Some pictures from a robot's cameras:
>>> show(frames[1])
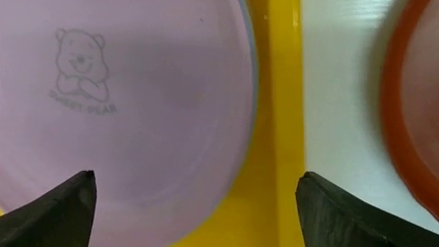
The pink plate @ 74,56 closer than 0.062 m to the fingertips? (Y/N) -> N
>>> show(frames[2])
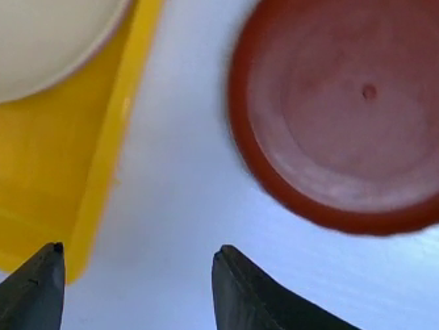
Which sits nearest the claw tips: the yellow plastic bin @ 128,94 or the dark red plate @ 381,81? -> It's the yellow plastic bin that's closer.
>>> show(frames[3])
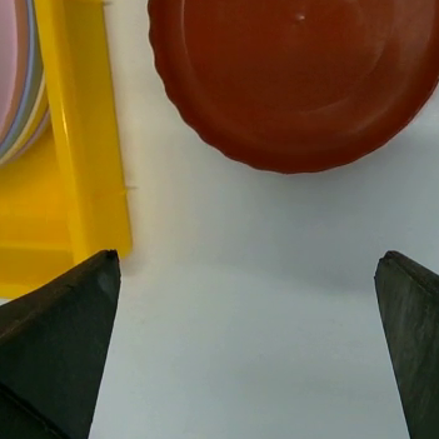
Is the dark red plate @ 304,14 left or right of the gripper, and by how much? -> 0.031 m right or so.
